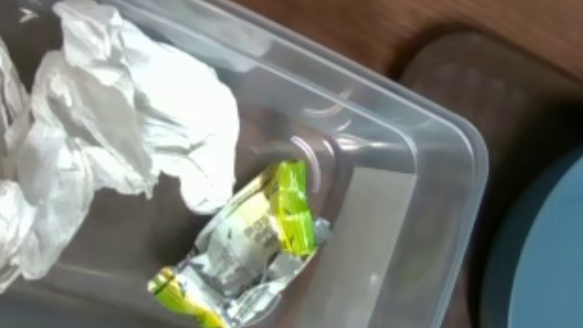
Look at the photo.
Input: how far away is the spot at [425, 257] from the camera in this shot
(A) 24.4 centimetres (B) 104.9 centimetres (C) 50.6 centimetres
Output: A
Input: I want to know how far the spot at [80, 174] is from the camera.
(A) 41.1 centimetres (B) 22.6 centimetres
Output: B
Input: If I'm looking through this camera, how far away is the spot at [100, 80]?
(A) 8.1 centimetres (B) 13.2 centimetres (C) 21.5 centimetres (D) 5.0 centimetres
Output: C
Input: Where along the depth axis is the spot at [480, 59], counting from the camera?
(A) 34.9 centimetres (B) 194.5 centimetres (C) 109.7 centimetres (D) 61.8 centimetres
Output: A
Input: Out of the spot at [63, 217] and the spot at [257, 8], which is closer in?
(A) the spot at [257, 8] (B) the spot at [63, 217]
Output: B
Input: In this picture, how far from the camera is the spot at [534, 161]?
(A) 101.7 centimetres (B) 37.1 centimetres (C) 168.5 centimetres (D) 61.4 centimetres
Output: B
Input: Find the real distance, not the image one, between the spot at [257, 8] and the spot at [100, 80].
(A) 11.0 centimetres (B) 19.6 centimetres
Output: A
